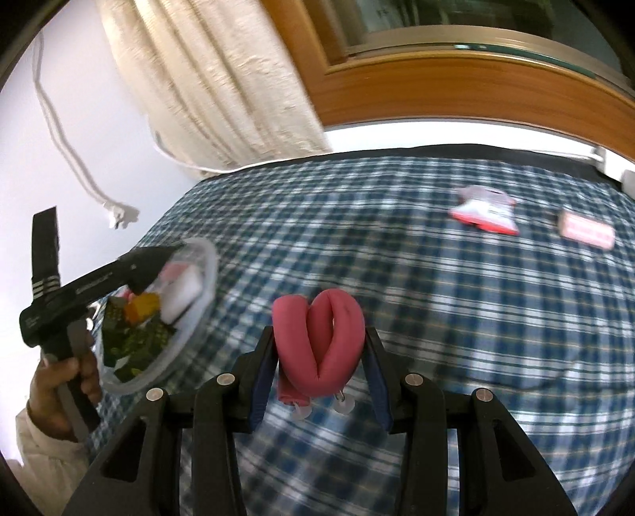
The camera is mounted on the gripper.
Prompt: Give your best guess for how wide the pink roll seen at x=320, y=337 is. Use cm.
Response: 3.7 centimeters

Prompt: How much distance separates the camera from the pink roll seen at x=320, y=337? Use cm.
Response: 10.4 centimeters

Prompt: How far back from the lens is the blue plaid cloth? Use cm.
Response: 13.0 centimeters

